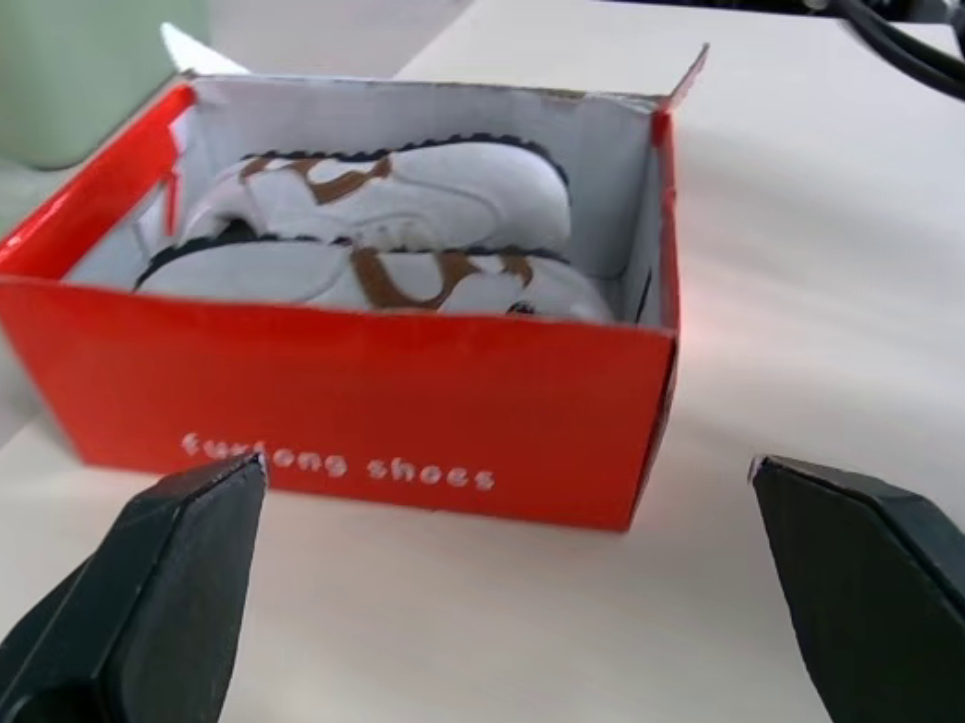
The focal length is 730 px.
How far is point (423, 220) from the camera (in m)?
0.27
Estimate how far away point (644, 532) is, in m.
0.23
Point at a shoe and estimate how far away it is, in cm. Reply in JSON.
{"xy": [495, 194], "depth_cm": 27.1}
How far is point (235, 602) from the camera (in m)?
0.09
